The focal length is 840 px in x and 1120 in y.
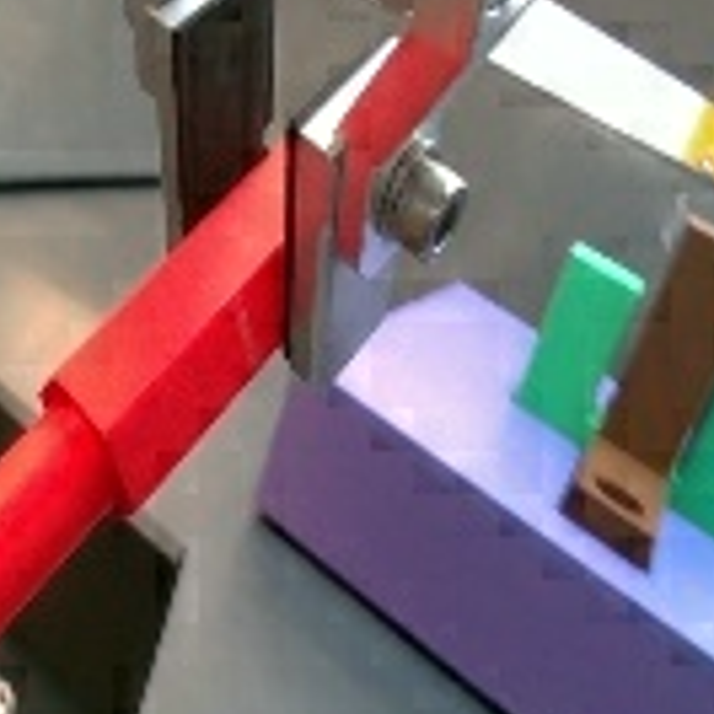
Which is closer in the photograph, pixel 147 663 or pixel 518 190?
pixel 147 663

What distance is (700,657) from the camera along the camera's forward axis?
0.895 ft

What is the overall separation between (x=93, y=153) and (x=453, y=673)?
0.373 metres

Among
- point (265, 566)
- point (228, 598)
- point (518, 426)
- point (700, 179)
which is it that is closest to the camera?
point (228, 598)

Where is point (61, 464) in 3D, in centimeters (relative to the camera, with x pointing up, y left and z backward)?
(-1.1, 4.2, -11.3)

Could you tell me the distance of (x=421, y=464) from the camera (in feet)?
0.981

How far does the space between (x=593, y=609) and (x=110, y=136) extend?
0.419 meters

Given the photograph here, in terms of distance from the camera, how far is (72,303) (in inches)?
15.80

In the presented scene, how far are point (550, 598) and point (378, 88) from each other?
8.08 inches

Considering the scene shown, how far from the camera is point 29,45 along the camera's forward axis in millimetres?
517

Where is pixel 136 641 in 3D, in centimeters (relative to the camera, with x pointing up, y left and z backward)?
(-5.2, 5.4, -19.6)

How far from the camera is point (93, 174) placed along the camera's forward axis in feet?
1.792

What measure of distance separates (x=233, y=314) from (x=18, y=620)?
0.123 m

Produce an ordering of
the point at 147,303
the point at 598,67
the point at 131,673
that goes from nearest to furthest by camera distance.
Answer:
the point at 147,303 → the point at 131,673 → the point at 598,67

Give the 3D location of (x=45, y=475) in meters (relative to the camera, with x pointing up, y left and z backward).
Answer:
(-0.012, 0.044, -0.112)

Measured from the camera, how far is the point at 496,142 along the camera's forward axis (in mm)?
593

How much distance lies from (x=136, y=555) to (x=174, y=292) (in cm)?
8.6

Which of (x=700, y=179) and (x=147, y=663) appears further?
(x=700, y=179)

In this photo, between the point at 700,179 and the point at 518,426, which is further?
the point at 700,179

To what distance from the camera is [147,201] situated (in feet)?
1.895

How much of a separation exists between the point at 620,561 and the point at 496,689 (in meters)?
0.053

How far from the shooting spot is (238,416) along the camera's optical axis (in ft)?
1.281

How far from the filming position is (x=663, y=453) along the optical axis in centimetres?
35.1
